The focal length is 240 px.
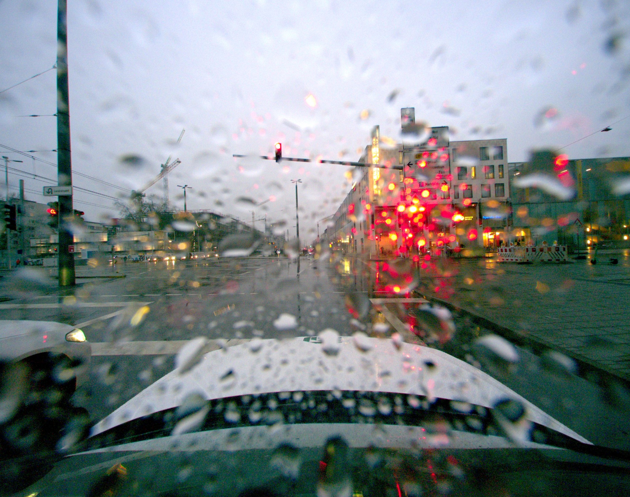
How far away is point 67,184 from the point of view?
10.0m

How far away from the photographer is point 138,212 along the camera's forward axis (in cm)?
7379

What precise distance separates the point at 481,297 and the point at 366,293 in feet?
10.3

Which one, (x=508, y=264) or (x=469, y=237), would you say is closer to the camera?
(x=508, y=264)

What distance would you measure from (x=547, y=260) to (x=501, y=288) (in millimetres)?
11242

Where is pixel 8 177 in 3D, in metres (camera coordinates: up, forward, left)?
(2.65, 9.08, 11.98)

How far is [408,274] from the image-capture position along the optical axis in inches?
474

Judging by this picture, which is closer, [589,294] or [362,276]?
[589,294]

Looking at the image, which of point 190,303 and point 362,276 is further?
point 362,276

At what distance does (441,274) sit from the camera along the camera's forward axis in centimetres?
1125

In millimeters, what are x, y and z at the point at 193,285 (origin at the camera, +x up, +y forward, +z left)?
(-1563, 9739, 5215)

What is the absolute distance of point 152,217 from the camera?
74051 mm

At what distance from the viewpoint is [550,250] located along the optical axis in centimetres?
1467

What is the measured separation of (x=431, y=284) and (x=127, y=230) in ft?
305

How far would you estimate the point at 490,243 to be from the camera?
47.5 m

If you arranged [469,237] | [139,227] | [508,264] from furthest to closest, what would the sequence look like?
[139,227] > [469,237] > [508,264]

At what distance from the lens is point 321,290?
27.1ft

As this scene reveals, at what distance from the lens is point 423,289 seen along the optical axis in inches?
321

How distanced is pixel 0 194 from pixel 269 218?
99.8 feet

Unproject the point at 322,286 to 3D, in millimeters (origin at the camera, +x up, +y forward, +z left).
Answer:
(-1509, 9118, -109)

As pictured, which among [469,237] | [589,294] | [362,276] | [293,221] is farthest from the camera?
[362,276]

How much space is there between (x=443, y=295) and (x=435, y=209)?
4653cm

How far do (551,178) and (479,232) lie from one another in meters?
19.7
